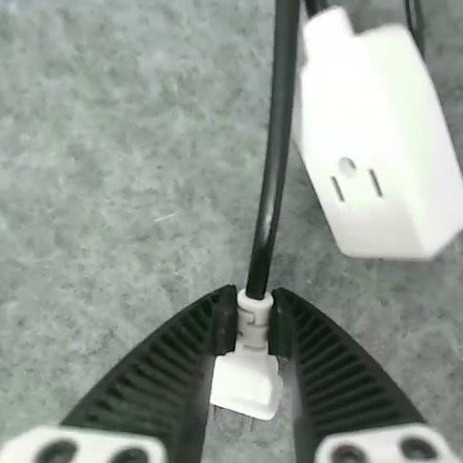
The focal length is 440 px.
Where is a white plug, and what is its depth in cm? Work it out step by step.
Position in the image: (372, 135)
Opposite edges: (303, 158), (442, 112)
Apparent span = √((442 − 303)² + (158 − 112)²) = 146 px
True span ≈ 3.4 cm
Depth = focal length × true span / apparent span = 440 × 3.4 / 146 = 10.2 cm
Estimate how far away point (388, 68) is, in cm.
9.4
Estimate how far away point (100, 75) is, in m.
0.116
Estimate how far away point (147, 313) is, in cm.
13.7
